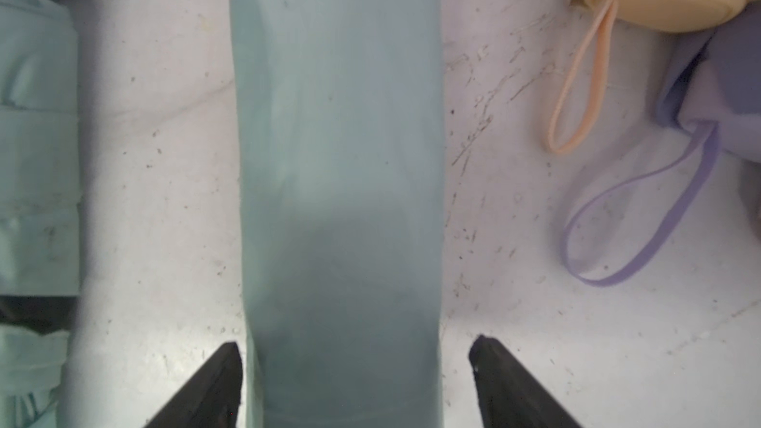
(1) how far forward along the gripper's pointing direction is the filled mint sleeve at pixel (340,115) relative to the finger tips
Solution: ~1.6 in
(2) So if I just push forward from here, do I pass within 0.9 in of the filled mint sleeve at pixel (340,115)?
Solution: no
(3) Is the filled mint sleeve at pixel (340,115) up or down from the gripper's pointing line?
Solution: up
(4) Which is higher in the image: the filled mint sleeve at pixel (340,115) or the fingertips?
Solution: the filled mint sleeve at pixel (340,115)
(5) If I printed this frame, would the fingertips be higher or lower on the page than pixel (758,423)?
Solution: higher
